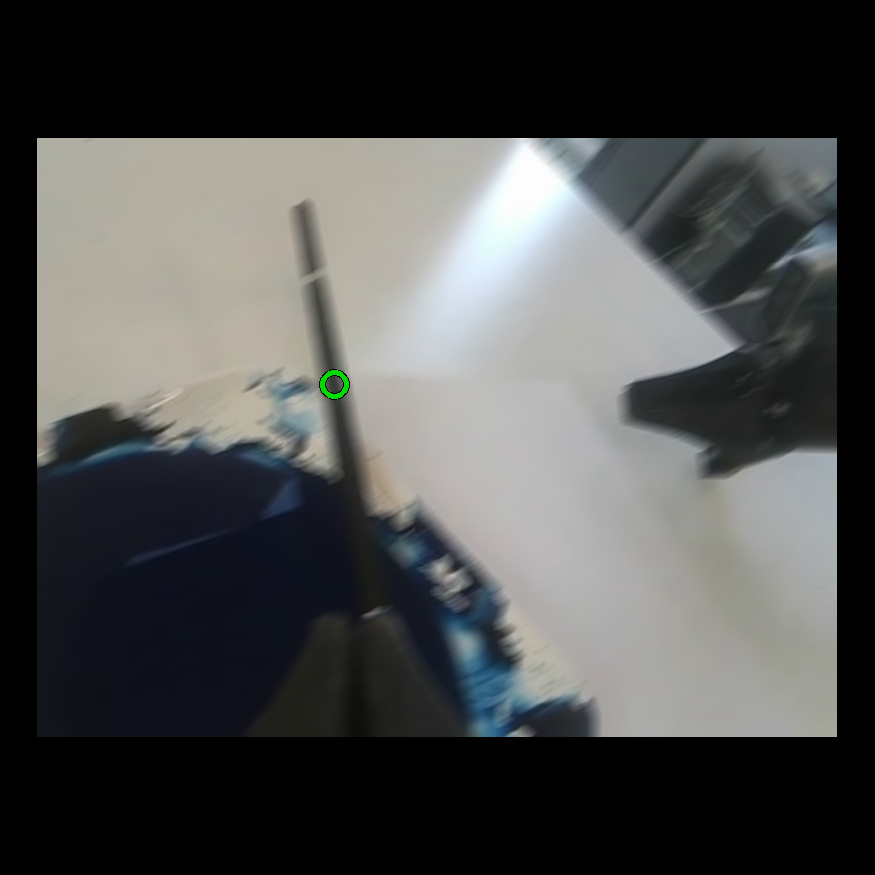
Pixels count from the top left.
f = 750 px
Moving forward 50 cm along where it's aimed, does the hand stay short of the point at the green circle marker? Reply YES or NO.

NO

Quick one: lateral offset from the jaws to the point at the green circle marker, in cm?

0.8 cm left

